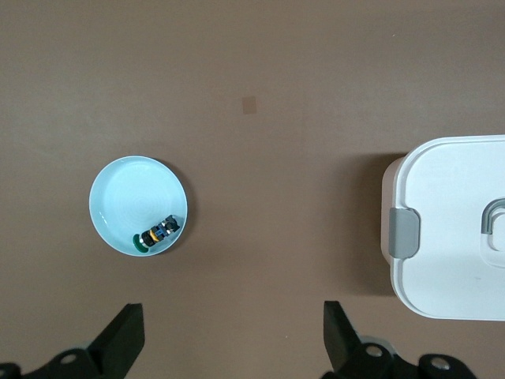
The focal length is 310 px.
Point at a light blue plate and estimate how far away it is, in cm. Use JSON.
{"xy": [136, 193], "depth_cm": 56.6}
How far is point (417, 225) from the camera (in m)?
0.379
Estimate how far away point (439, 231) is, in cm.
37.8
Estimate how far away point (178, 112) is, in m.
0.543
